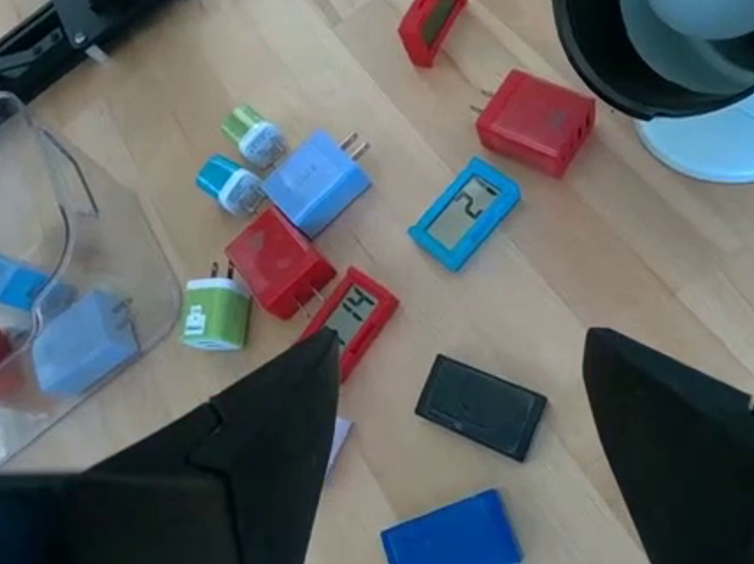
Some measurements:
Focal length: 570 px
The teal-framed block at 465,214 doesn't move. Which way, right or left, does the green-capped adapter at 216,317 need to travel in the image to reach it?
right

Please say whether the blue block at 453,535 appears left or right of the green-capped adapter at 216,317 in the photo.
right

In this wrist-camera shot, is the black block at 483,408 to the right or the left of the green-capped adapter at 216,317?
right

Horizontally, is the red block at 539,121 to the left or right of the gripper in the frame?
right

